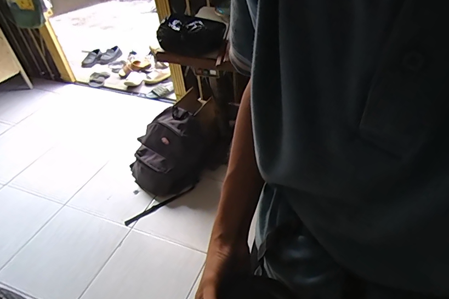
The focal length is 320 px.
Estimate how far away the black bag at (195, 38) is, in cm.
124.5
